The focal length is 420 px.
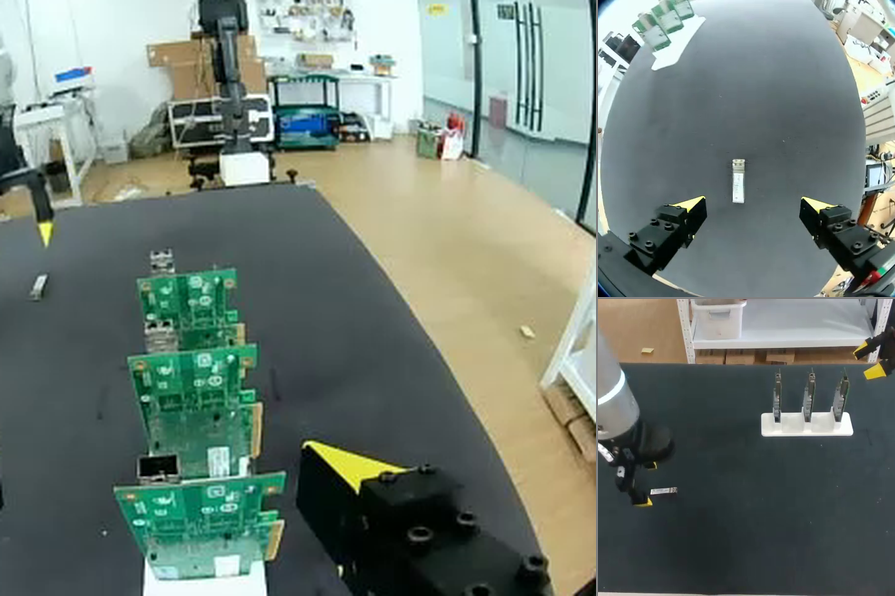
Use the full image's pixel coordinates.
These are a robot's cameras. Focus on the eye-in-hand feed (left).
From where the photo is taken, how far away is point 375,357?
0.421m

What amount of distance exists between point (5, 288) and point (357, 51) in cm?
430.7

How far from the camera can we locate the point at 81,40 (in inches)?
109.84

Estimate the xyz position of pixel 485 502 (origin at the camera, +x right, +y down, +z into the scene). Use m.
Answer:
(0.165, 0.156, 0.282)

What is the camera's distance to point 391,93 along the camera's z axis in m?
4.139

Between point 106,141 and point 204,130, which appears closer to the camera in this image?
point 204,130

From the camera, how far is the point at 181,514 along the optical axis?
0.145 metres

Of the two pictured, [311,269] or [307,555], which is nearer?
[307,555]

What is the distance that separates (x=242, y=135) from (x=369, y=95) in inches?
103.13

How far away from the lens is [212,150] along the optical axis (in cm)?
290.4

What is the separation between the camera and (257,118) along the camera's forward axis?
8.872 feet

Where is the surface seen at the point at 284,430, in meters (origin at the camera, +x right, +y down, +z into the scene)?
(-0.007, 0.111, 0.341)

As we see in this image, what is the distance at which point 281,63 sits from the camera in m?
3.637

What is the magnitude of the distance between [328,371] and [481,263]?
197.9 centimetres

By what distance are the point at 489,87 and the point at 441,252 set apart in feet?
8.335

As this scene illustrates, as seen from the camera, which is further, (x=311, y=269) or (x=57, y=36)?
(x=57, y=36)

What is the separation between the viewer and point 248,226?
662 mm
